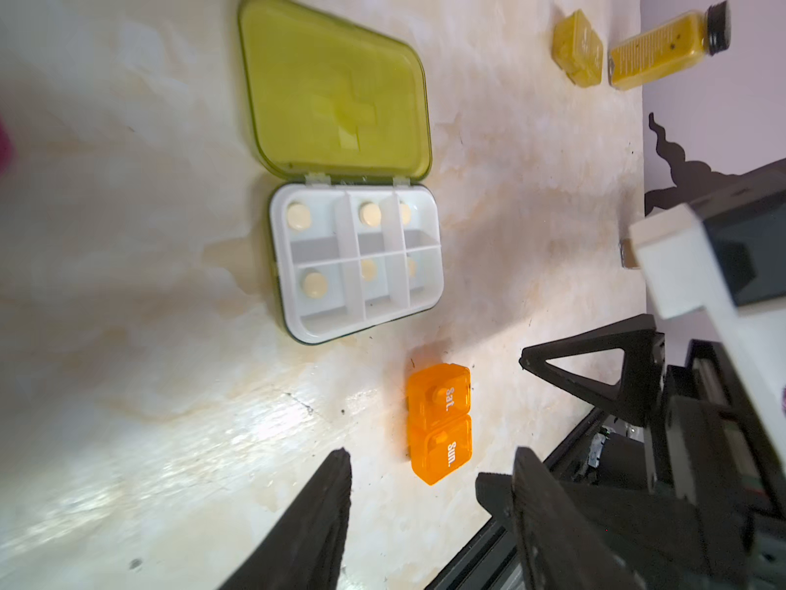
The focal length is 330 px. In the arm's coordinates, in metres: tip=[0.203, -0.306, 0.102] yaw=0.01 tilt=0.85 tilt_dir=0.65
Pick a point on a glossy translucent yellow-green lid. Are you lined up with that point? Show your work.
Glossy translucent yellow-green lid: at (335, 92)
Going straight down, the gripper lands at: (302, 398)
Gap right in the image ≈ 0.015 m
Gap up in the image ≈ 0.143 m
Image right, in the arm's axes = (cos(yaw), sin(yaw)) = (cos(0.01), sin(0.01)) = (1.000, 0.010)
Image up, in the arm's axes = (-sin(yaw), cos(yaw)) = (-0.010, 1.000)
Move = gap right × image right + gap up × image up = 0.015 × (1.000, 0.010) + 0.143 × (-0.010, 1.000) = (0.014, 0.143) m
Target = tip + move = (0.203, -0.306) + (0.014, 0.143) = (0.217, -0.163) m
Distance to move = √(0.014² + 0.143²) = 0.144 m
Lined up (within 0.02 m)? 0.144 ≥ 0.02, so no
